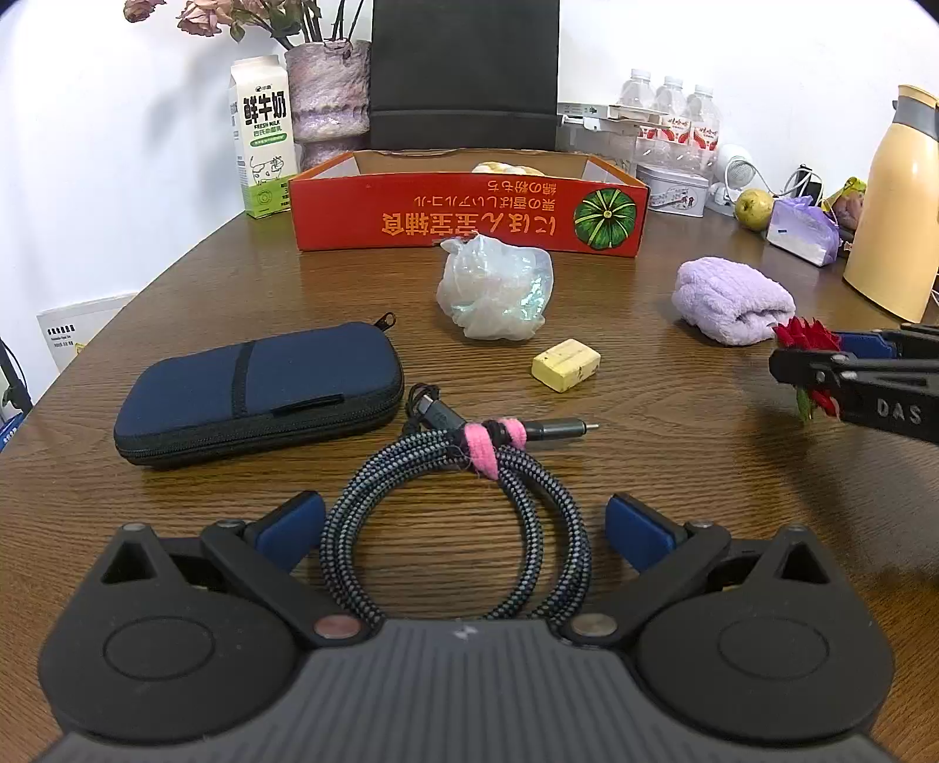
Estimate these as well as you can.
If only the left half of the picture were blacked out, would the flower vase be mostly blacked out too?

yes

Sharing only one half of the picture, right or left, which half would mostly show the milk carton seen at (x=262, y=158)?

left

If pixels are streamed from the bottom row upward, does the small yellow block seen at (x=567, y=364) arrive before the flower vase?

yes

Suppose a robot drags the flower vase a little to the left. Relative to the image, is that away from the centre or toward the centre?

away from the centre

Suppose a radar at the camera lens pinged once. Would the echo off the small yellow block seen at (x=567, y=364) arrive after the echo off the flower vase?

no

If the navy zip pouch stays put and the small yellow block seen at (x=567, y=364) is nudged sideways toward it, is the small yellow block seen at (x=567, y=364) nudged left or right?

left

